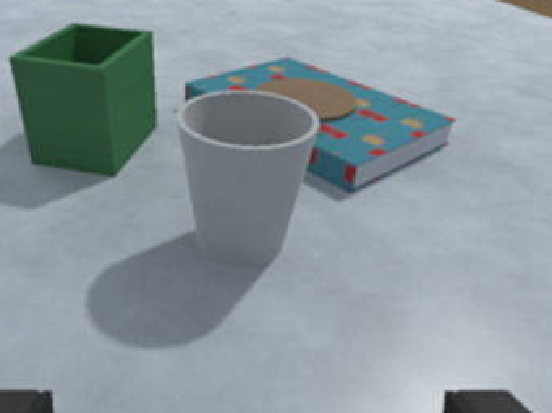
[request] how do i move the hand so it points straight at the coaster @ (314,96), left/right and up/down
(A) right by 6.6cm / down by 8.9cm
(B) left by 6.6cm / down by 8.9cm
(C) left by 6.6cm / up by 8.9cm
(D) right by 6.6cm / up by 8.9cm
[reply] (D) right by 6.6cm / up by 8.9cm
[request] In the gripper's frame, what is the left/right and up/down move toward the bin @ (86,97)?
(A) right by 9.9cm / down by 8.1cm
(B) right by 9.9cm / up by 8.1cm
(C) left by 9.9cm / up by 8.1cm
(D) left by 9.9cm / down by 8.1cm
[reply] (C) left by 9.9cm / up by 8.1cm
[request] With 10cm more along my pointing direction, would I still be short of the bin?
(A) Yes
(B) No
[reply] (A) Yes
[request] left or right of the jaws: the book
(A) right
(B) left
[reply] (A) right
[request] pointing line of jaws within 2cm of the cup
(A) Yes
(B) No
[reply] (B) No
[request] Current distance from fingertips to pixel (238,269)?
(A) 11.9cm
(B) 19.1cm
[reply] (B) 19.1cm
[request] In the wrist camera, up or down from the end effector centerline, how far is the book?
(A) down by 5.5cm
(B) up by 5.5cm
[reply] (B) up by 5.5cm
